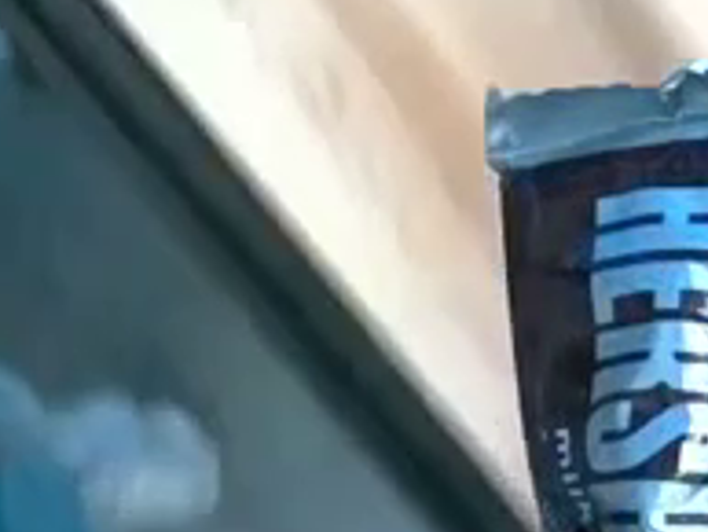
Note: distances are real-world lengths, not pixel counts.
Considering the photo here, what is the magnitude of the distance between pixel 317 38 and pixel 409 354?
73 millimetres

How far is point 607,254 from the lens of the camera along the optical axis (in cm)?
9.7

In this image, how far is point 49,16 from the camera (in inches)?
10.92

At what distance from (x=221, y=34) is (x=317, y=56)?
2.1 centimetres

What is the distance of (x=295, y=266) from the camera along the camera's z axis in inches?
11.04

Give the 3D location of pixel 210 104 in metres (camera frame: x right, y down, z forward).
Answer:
(-0.030, -0.035, 0.277)

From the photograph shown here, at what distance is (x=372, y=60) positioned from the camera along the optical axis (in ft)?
0.883

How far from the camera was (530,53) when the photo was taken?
0.263 m

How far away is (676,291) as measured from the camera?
0.093m

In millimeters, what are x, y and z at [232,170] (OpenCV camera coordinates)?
(-26, -21, 279)

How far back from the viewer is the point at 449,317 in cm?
27.8

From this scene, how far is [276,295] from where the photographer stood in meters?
0.280

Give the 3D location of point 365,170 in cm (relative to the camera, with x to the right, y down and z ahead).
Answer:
(0.4, -2.1, 27.4)

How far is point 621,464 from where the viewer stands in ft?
0.301
